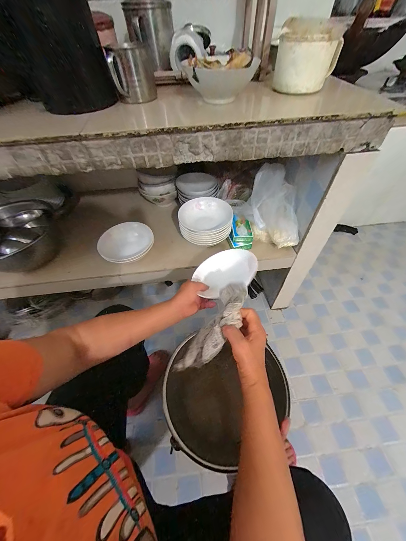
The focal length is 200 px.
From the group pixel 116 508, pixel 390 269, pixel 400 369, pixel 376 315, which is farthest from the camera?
pixel 390 269

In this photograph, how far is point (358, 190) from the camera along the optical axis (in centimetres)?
104.0

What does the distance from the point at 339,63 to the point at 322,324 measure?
1077mm

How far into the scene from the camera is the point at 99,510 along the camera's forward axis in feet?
0.680

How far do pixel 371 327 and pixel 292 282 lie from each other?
44.7 centimetres

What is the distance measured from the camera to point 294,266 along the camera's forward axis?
70.9cm

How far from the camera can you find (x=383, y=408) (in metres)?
0.690

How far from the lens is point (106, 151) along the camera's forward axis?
36.7cm

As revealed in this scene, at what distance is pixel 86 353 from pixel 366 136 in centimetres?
69.1

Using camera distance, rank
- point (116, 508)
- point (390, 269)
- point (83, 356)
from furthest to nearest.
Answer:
point (390, 269)
point (83, 356)
point (116, 508)

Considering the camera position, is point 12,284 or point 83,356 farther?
point 12,284

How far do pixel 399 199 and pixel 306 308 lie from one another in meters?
0.913

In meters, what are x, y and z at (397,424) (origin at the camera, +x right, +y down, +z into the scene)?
(0.654, 0.518, 0.662)

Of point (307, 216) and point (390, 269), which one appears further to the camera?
point (390, 269)

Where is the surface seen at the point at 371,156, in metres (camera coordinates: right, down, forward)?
(0.369, -0.250, 0.431)

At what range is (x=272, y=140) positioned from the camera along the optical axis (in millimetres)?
390

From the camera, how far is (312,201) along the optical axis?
0.568 metres

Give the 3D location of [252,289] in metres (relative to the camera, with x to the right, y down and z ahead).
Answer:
(0.207, 0.080, 0.826)

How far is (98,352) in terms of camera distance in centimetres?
36.5

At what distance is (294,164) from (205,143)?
1.252 ft

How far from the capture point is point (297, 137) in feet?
1.281

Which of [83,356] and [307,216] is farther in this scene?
[307,216]

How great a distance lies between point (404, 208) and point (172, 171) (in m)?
1.453
